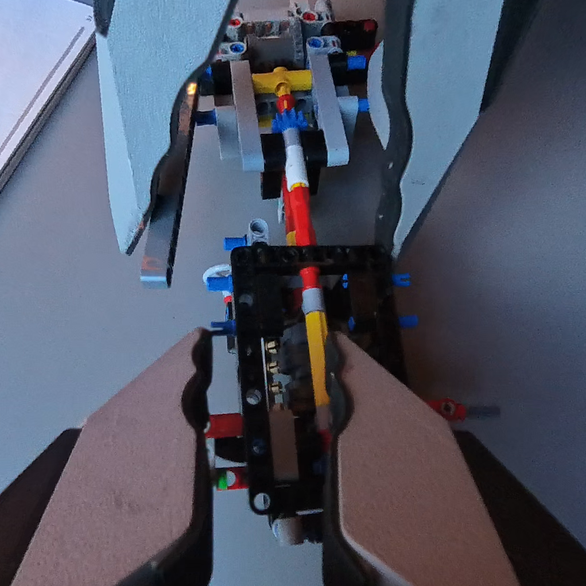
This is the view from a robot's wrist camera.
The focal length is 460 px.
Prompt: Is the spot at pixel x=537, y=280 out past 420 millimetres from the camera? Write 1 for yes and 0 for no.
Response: 0

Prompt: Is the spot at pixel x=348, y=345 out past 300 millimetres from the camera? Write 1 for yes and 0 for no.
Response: 0

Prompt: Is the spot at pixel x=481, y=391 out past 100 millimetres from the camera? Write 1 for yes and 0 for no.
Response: 1

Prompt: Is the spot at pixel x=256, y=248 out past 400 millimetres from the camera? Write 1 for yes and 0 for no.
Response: 0

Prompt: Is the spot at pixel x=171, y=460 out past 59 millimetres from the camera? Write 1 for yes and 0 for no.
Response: 1

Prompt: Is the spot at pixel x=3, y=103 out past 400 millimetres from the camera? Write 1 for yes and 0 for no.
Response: 0

